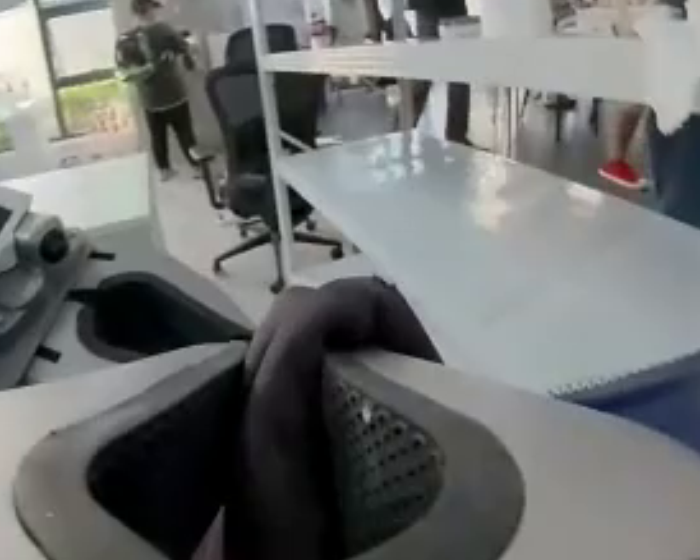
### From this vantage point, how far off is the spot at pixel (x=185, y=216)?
2.54 m.

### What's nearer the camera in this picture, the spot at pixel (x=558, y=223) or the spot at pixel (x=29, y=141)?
The spot at pixel (x=558, y=223).

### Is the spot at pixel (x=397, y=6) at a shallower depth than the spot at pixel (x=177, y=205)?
Yes.

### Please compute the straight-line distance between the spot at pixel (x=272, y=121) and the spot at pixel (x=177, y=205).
1.86 m.

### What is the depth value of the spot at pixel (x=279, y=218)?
1.41 m.

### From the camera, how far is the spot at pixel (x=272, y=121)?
1.22 m.

